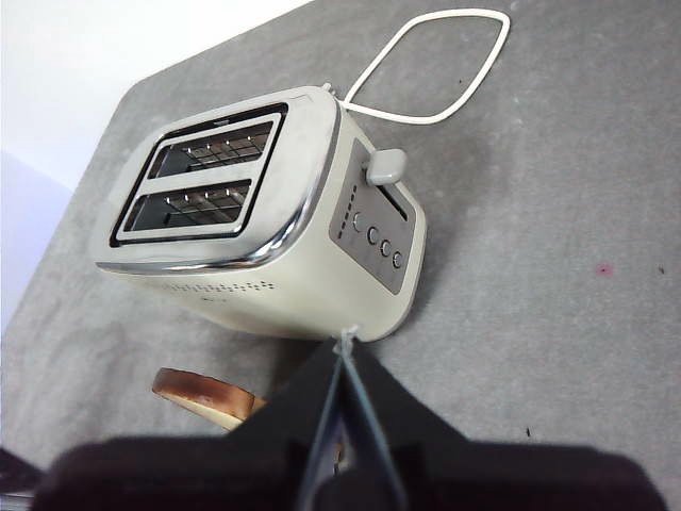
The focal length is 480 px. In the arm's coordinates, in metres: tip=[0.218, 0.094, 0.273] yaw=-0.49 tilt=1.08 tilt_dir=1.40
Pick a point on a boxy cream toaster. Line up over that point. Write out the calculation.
Boxy cream toaster: at (287, 250)
Going straight down, the gripper lands at: (547, 497)
Offset right in the image ~ -0.094 m
Offset up in the image ~ 0.121 m
Image right, in the arm's axes = (cos(yaw), sin(yaw)) = (cos(-0.49), sin(-0.49)) = (0.882, -0.471)
Image up, in the arm's axes = (-sin(yaw), cos(yaw)) = (0.471, 0.882)
Move = offset right * image right + offset up * image up = -0.094 * (0.882, -0.471) + 0.121 * (0.471, 0.882) = (-0.026, 0.151) m
Goal = tip + move = (0.218, 0.094) + (-0.026, 0.151) = (0.192, 0.245) m
Length of the move = sqrt((-0.026)**2 + 0.151**2) = 0.153 m
Lined up already (within 0.02 m)? 0.153 >= 0.02, so no
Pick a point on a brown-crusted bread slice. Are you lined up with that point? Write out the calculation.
Brown-crusted bread slice: at (208, 394)
Going straight down, the gripper lands at: (547, 497)
Offset right in the image ~ -0.193 m
Offset up in the image ~ 0.062 m
Image right, in the arm's axes = (cos(yaw), sin(yaw)) = (cos(-0.49), sin(-0.49)) = (0.882, -0.471)
Image up, in the arm's axes = (-sin(yaw), cos(yaw)) = (0.471, 0.882)
Move = offset right * image right + offset up * image up = -0.193 * (0.882, -0.471) + 0.062 * (0.471, 0.882) = (-0.141, 0.146) m
Goal = tip + move = (0.218, 0.094) + (-0.141, 0.146) = (0.077, 0.240) m
Length of the move = sqrt((-0.141)**2 + 0.146**2) = 0.203 m
Lined up (within 0.02 m)? 0.203 >= 0.02, so no
